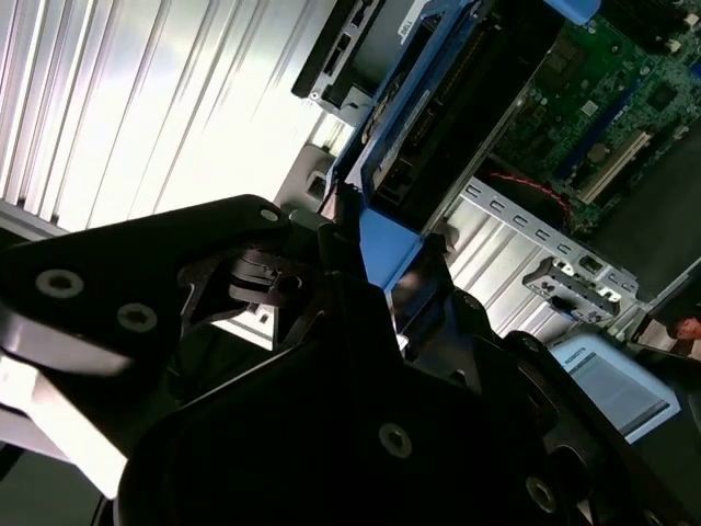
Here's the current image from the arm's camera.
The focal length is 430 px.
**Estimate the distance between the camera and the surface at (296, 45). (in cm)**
42.0 cm

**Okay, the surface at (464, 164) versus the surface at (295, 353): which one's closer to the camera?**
The surface at (295, 353)

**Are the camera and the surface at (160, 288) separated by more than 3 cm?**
Yes

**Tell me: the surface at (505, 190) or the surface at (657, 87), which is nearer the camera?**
The surface at (505, 190)

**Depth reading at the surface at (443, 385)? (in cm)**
8.2 cm

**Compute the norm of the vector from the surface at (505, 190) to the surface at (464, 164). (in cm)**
20.0 cm

